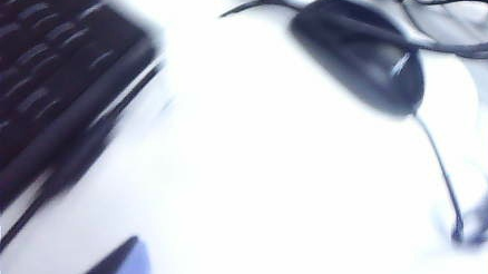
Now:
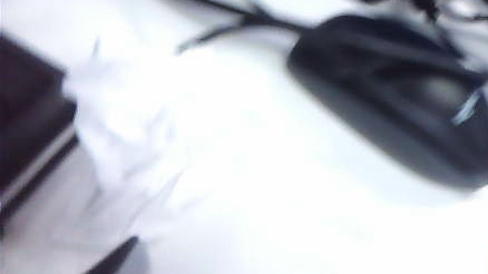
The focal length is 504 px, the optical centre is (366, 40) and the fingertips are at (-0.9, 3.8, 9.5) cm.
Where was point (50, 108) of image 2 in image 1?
[143, 49]
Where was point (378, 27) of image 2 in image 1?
[351, 8]
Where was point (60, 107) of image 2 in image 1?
[147, 50]
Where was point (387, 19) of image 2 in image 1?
[359, 2]
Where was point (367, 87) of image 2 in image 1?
[336, 48]
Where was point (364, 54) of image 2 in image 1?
[335, 26]
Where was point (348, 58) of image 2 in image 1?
[325, 28]
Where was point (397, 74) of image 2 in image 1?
[355, 41]
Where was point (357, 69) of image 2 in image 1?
[330, 36]
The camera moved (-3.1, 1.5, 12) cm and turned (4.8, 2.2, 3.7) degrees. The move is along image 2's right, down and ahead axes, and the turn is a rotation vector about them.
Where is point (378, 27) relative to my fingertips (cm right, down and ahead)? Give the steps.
In image 1: (351, 8)
Lens distortion: small
With the camera's turn undone = (351, 8) rotated by (-4.8, -2.2, -3.7) degrees = (331, 52)
Shift in x = 331 - 378 = -47 px
Pixels from centre = 331 - 366 = -35 px
Depth = (focal length * move right - pixels from centre * move ahead) / shift = (504 * (-3.1) - (-35) * 12) / (-47) = (-1562.4 - (-420)) / (-47) = -1142.4 / (-47) = 24.3 cm
Right of the camera = (x - centre x) * depth / focal length = (378 - 366) * 24.3 / 504 = 0.6 cm
Down from the camera = (y - centre y) * depth / focal length = (27 - 40) * 24.3 / 504 = -0.6 cm
Offset = (right, down, depth) - fingertips = (0.6, -0.6, 24.3) - (-0.9, 3.8, 9.5) = (1.5, -4.4, 14.8) cm
Between the fingers? no
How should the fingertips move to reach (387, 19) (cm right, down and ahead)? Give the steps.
In image 1: (359, 2)
Lens distortion: small
With the camera's turn undone = (359, 2) rotated by (-4.8, -2.2, -3.7) degrees = (339, 45)
Shift in x = 339 - 387 = -48 px
Pixels from centre = 339 - 366 = -27 px
Depth = (focal length * move right - pixels from centre * move ahead) / shift = (504 * (-3.1) - (-27) * 12) / (-48) = (-1562.4 - (-324)) / (-48) = -1238.4 / (-48) = 25.8 cm
Right of the camera = (x - centre x) * depth / focal length = (387 - 366) * 25.8 / 504 = 1.1 cm
Down from the camera = (y - centre y) * depth / focal length = (19 - 40) * 25.8 / 504 = -1.1 cm
Offset = (right, down, depth) - fingertips = (1.1, -1.1, 25.8) - (-0.9, 3.8, 9.5) = (2.0, -4.9, 16.3) cm
Between the fingers? no
